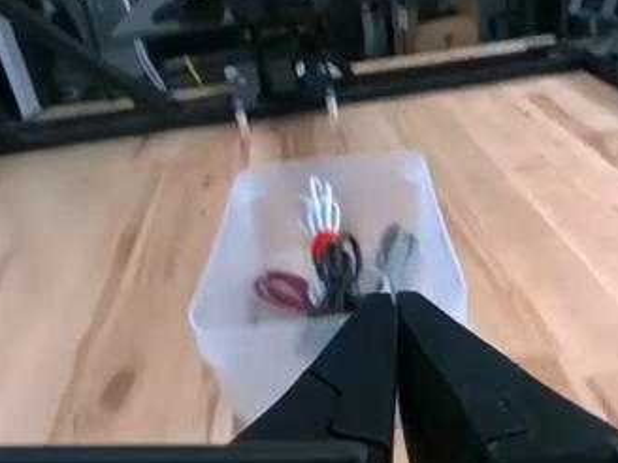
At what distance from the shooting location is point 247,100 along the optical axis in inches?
28.25

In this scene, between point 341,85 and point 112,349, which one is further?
point 341,85

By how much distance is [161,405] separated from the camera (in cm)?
32.8

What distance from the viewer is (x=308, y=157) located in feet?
1.972

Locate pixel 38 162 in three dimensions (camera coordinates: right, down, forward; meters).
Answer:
(-0.303, -0.078, 0.698)

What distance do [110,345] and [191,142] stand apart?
0.351 metres

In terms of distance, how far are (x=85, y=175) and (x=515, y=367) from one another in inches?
24.72

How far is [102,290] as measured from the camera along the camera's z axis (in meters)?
0.436

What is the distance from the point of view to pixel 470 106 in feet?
2.188

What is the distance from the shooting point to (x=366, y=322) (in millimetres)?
90

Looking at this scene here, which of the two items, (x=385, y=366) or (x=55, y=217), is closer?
(x=385, y=366)

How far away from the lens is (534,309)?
35.0 cm

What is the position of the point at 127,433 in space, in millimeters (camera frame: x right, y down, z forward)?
(-91, 101, 314)

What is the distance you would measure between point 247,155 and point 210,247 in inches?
7.10

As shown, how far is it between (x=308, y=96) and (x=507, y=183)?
30.1cm

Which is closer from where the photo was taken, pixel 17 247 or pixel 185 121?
pixel 17 247

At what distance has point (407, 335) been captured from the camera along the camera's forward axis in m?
0.086

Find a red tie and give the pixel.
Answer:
(323, 249)
